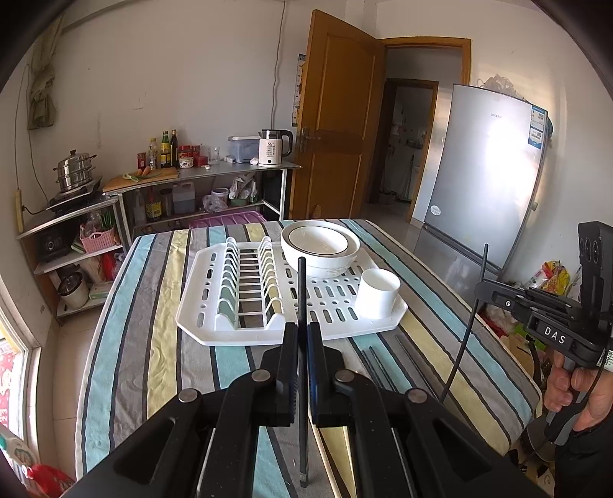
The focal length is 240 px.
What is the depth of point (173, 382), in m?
0.249
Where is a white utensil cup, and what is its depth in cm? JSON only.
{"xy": [377, 293], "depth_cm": 35.3}
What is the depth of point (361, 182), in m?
1.969
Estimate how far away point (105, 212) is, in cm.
89.4
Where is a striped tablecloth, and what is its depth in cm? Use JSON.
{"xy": [153, 345], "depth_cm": 29.0}
